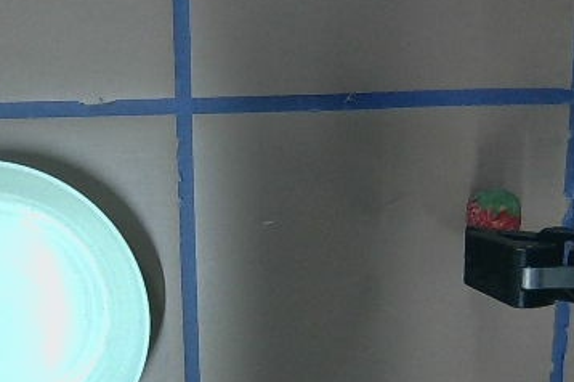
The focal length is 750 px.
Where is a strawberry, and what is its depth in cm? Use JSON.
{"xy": [494, 209], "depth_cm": 44.2}
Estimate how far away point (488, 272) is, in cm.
34.7
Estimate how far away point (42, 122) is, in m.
0.455
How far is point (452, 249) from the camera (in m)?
0.471
